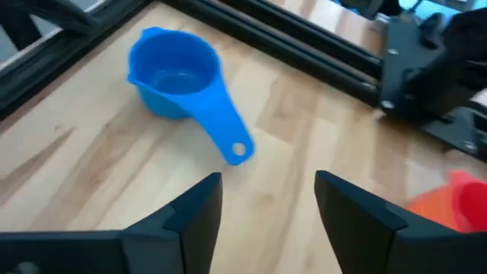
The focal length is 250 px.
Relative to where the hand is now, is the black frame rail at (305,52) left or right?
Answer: right
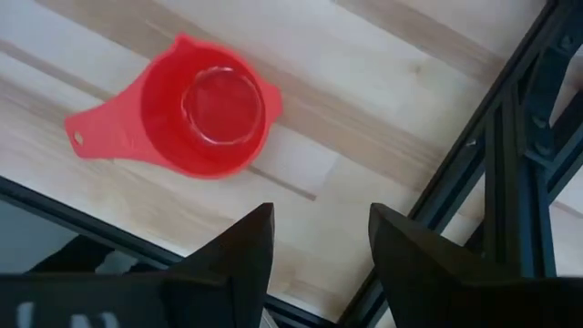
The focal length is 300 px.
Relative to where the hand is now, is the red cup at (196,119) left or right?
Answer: left
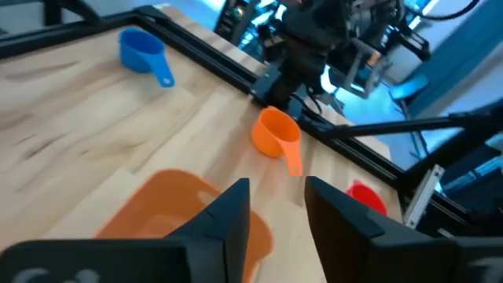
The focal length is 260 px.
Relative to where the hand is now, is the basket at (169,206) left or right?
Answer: left
